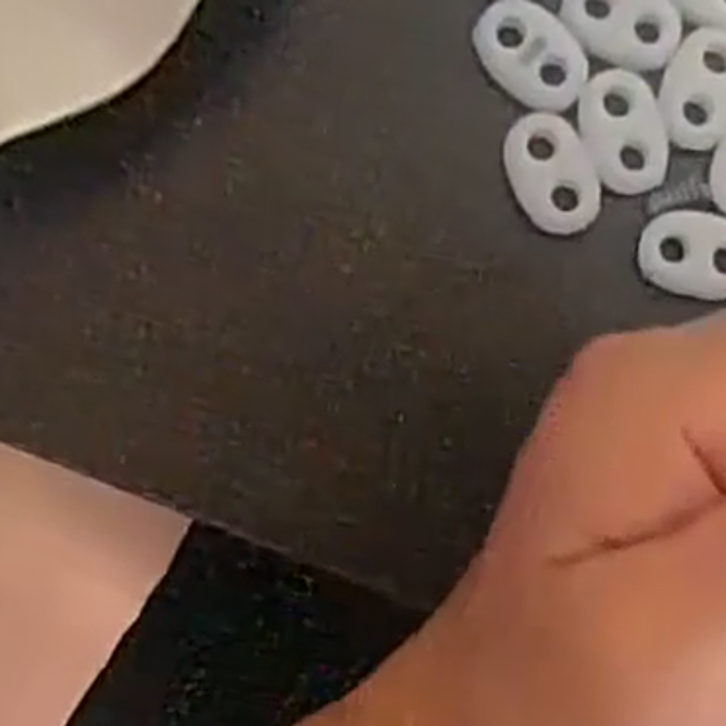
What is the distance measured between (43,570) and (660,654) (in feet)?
3.02

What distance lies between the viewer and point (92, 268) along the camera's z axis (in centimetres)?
23.9

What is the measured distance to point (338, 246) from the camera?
24.5 cm

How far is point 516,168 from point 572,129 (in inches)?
0.50

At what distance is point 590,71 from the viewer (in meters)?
0.24

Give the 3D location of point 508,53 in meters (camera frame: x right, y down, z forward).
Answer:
(0.027, -0.056, 0.241)

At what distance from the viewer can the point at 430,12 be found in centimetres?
24.4

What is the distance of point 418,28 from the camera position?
24.4 centimetres

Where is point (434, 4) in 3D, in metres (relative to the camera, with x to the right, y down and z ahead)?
(0.014, -0.065, 0.244)

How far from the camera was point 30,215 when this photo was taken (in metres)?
0.24

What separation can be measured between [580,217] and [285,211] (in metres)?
0.06

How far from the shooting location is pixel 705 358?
167mm

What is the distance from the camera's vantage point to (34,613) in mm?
1025

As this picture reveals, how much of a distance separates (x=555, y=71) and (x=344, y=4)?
4.0cm

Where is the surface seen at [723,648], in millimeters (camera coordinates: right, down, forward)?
(45, 36, 153)

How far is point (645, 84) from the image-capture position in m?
0.24
